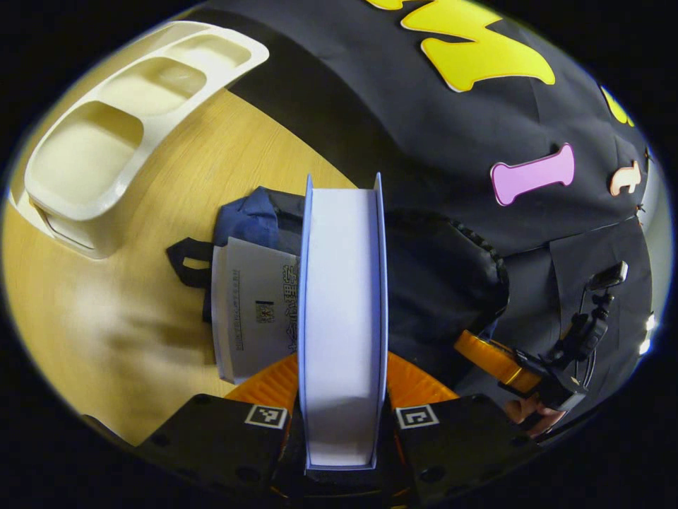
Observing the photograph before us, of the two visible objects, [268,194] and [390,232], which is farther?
[268,194]

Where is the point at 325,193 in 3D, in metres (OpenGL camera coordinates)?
(-0.008, 0.041, -0.128)

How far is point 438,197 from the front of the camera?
54.2 centimetres

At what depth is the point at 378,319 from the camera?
0.344 feet

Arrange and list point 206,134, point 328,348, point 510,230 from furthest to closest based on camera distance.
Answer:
1. point 510,230
2. point 206,134
3. point 328,348

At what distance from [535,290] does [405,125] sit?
60.9cm

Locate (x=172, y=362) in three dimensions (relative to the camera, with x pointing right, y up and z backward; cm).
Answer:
(-19.5, -14.0, -17.6)

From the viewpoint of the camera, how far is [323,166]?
0.488 m

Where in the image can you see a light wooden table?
(129,311)

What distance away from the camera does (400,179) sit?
511mm

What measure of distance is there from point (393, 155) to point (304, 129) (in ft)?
0.667

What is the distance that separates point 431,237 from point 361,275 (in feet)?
0.486

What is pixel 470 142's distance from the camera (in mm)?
335

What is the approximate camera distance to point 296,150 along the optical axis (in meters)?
0.423

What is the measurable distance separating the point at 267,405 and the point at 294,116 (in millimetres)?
483

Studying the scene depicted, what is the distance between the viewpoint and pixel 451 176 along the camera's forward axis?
44.6cm

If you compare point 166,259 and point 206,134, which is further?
point 206,134

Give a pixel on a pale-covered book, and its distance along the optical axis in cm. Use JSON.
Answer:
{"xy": [341, 311], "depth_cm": 10.7}

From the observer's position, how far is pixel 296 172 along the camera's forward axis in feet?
1.353
